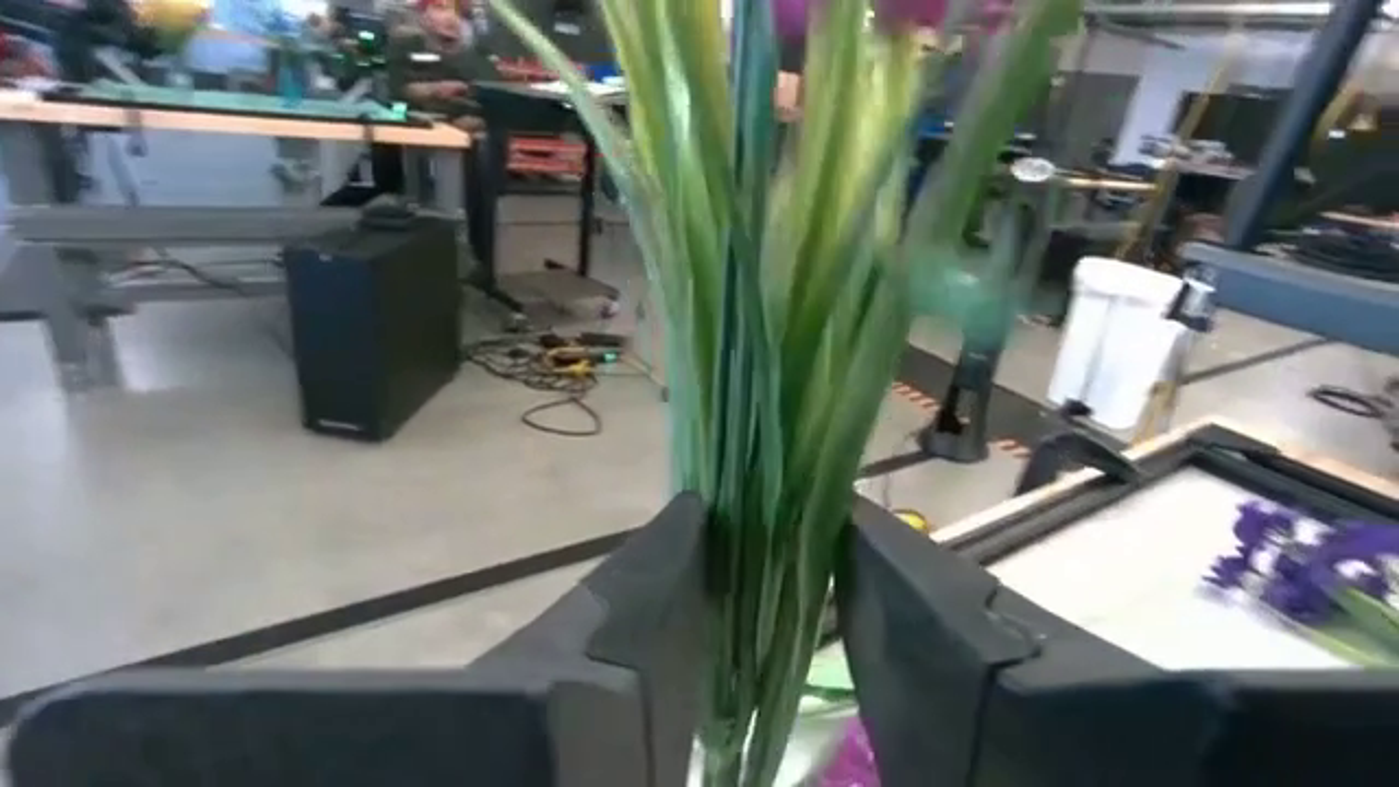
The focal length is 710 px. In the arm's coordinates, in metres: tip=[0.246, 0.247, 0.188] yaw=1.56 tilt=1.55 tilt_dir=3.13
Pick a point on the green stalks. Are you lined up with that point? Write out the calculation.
Green stalks: at (753, 329)
Going straight down, the gripper lands at: (771, 523)
Gap right in the picture ≈ -0.008 m
Gap up in the picture ≈ -0.003 m
Picture right, in the arm's axes = (cos(yaw), sin(yaw)) = (cos(1.56), sin(1.56)) = (0.011, 1.000)
Picture up, in the arm's axes = (-sin(yaw), cos(yaw)) = (-1.000, 0.011)
Move = gap right × picture right + gap up × picture up = -0.008 × (0.011, 1.000) + (-0.003) × (-1.000, 0.011) = (0.003, -0.008) m
New position = tip + move = (0.246, 0.247) + (0.003, -0.008) = (0.249, 0.239) m
Length of the move = √(0.003² + (-0.008)²) = 0.009 m
Lined up (within 0.02 m)? 0.009 < 0.02, so yes
